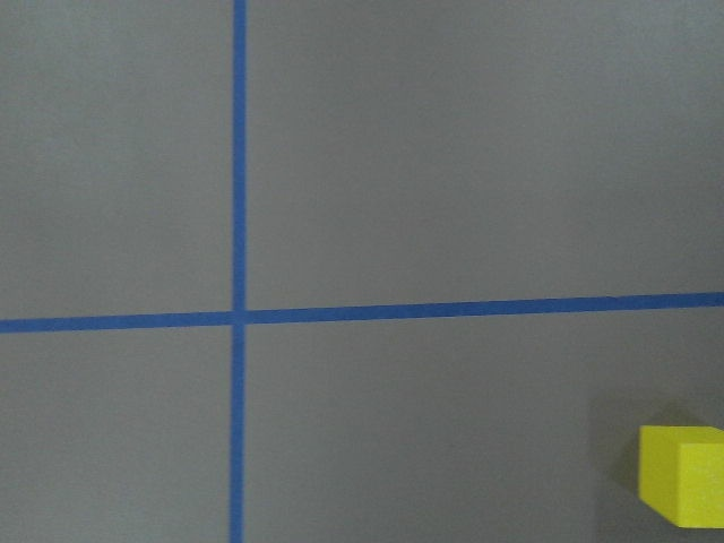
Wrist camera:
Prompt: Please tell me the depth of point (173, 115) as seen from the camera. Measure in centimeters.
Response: approx. 39.3 centimeters

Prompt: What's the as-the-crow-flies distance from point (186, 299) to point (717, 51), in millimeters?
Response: approx. 424 millimeters

